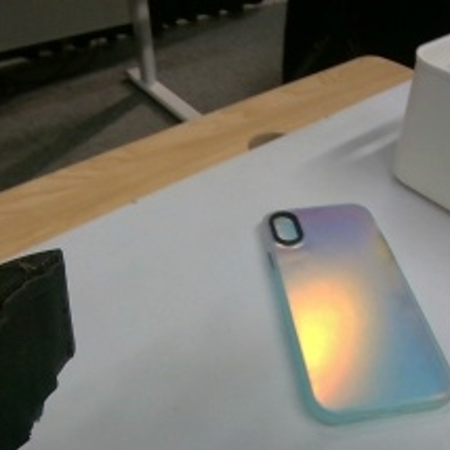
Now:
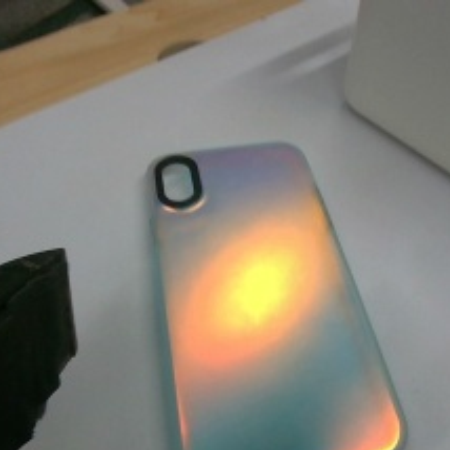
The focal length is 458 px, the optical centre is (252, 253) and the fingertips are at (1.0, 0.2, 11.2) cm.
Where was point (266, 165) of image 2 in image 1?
[344, 218]
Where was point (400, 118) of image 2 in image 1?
[437, 187]
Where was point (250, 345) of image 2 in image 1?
[347, 331]
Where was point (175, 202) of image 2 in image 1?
[285, 241]
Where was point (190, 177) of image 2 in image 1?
[293, 226]
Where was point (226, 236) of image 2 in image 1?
[322, 263]
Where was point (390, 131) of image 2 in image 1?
[429, 196]
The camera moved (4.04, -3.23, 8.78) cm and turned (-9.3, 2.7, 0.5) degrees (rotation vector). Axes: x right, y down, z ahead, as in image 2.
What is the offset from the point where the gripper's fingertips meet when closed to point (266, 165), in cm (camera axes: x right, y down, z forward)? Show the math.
Match in image 1: (344, 218)
Lens distortion: small
Without the rotation = (344, 218) rotated by (9.3, -2.7, -0.5) degrees = (323, 141)
Shift in x = 323 - 266 = 57 px
Pixels from centre = 323 - 252 = 71 px
Depth = (focal length × move right - pixels from centre × move ahead) / shift = (458 × 4.04 - 71 × 8.78) / 57 = (1850.32 - 623.38) / 57 = 1226.94 / 57 = 21.5 cm
Right of the camera = (x - centre x) × depth / focal length = (266 - 252) × 21.5 / 458 = 0.7 cm
Down from the camera = (y - centre y) × depth / focal length = (165 - 253) × 21.5 / 458 = -4.1 cm
Offset = (right, down, depth) - fingertips = (0.7, -4.1, 21.5) - (1.0, 0.2, 11.2) = (-0.3, -4.3, 10.3) cm
Between the fingers? no
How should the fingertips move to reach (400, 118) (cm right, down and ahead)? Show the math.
Match in image 1: (437, 187)
Lens distortion: small
Without the rotation = (437, 187) rotated by (9.3, -2.7, -0.5) degrees = (418, 109)
Shift in x = 418 - 400 = 18 px
Pixels from centre = 418 - 252 = 166 px
Depth = (focal length × move right - pixels from centre × move ahead) / shift = (458 × 4.04 - 166 × 8.78) / 18 = (1850.32 - 1457.48) / 18 = 392.84 / 18 = 21.8 cm
Right of the camera = (x - centre x) × depth / focal length = (400 - 252) × 21.8 / 458 = 7.0 cm
Down from the camera = (y - centre y) × depth / focal length = (118 - 253) × 21.8 / 458 = -6.4 cm
Offset = (right, down, depth) - fingertips = (7.0, -6.4, 21.8) - (1.0, 0.2, 11.2) = (6.0, -6.6, 10.6) cm
Between the fingers? no
